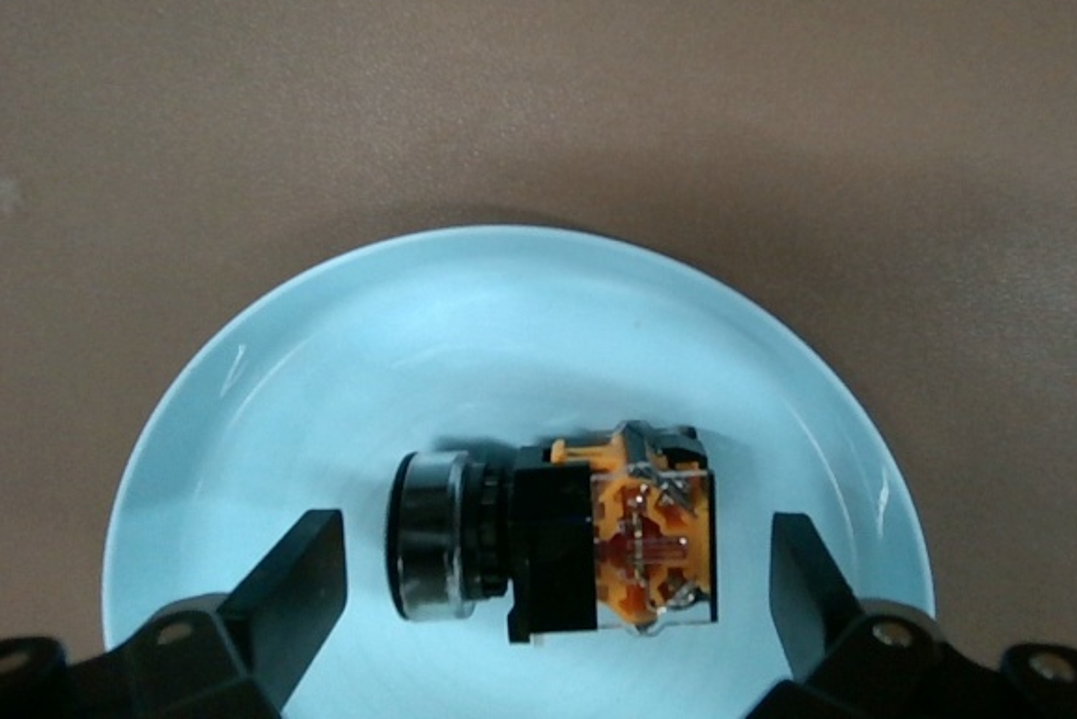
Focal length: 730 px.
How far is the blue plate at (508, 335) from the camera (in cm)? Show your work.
True span ≈ 16.8 cm
Edges: (125, 472), (898, 472)
Span in the image = 898 - 125 = 773 px
Depth = focal length · true span / span in the image = 730 · 16.8 / 773 = 15.9 cm
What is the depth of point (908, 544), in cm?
15.4
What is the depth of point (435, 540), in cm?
14.7
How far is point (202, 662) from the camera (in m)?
0.097
